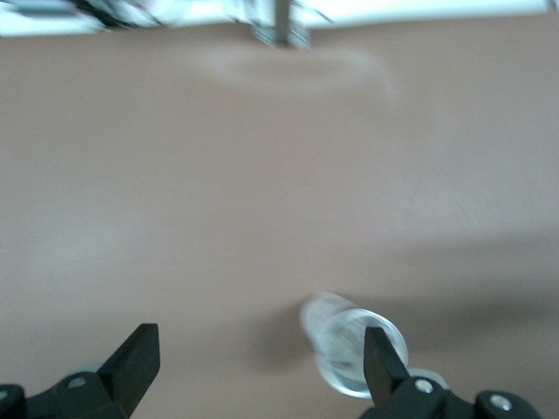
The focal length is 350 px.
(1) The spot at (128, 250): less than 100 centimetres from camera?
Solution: Yes
